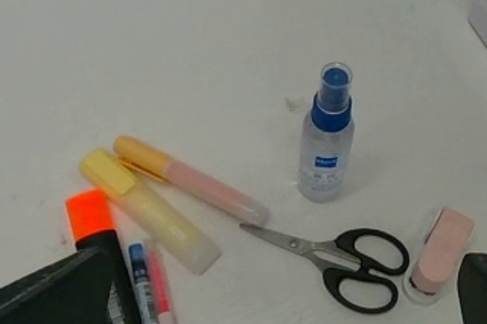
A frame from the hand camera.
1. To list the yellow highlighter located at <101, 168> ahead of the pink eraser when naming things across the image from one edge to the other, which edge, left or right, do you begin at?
left
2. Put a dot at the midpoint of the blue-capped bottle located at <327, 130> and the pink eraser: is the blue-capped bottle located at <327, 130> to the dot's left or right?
left
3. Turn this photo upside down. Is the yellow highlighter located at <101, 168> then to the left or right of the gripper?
right
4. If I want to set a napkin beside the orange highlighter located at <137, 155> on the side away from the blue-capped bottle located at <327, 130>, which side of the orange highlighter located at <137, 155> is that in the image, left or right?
left
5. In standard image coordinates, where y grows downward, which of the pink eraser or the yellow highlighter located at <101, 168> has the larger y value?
the pink eraser
